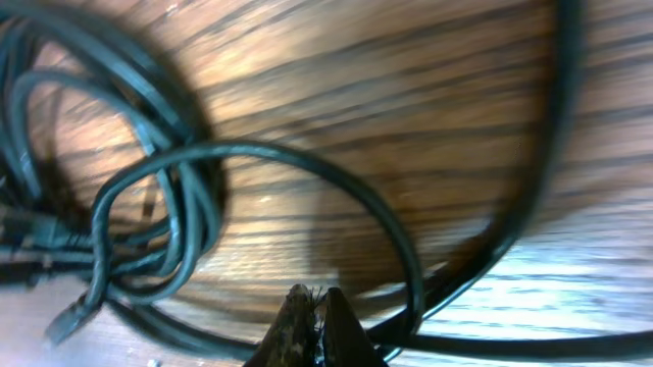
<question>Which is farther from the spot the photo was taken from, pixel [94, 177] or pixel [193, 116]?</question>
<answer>Probably pixel [94, 177].</answer>
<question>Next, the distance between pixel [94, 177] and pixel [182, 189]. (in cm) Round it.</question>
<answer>approx 5 centimetres</answer>
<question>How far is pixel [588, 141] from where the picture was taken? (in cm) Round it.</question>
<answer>It's 6 centimetres away.</answer>
